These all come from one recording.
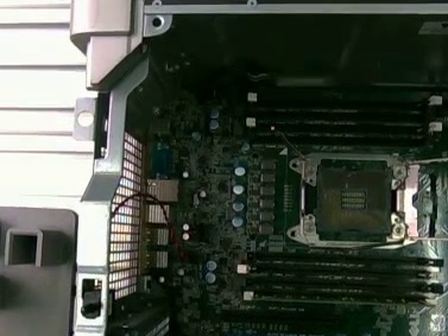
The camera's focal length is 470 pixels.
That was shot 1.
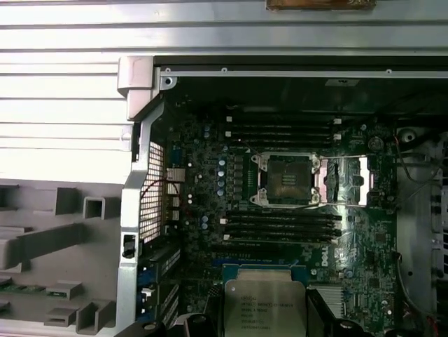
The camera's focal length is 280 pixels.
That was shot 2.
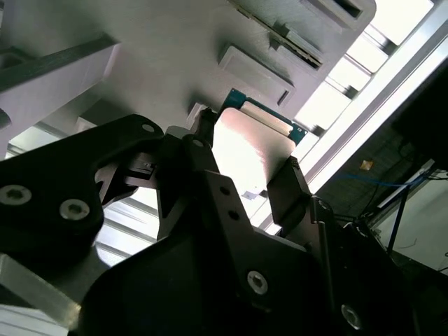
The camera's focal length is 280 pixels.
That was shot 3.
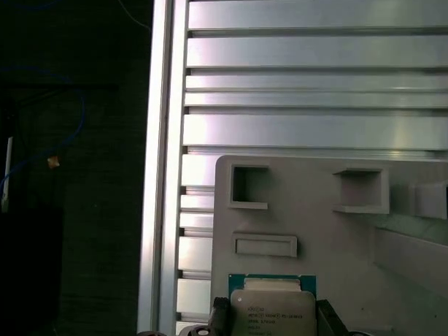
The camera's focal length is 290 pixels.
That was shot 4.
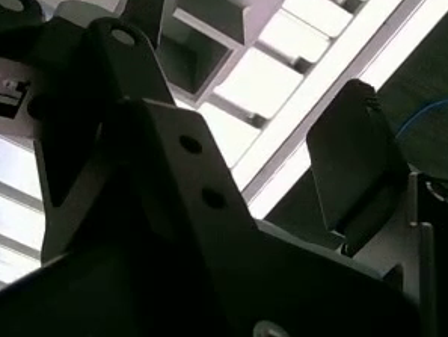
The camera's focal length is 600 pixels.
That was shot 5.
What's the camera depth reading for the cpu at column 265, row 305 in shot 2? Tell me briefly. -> The camera is 0.133 m from the cpu at column 265, row 305 in shot 2.
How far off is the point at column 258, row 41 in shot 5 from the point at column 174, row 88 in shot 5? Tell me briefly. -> I get 0.057 m.
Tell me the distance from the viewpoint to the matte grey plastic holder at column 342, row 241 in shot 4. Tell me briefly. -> That's 0.256 m.
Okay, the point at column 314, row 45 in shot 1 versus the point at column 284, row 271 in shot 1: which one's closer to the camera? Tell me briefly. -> That's the point at column 314, row 45 in shot 1.
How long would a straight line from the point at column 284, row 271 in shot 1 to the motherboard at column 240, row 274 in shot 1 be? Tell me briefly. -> About 0.035 m.
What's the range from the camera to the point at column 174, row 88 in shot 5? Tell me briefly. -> It's 0.260 m away.
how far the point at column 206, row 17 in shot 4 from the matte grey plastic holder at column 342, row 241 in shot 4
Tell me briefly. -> That's roughly 0.255 m.
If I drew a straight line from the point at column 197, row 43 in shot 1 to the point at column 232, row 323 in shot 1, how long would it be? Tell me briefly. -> Looks like 0.214 m.
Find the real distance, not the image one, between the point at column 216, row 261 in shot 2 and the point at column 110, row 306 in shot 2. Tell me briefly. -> My estimate is 0.166 m.
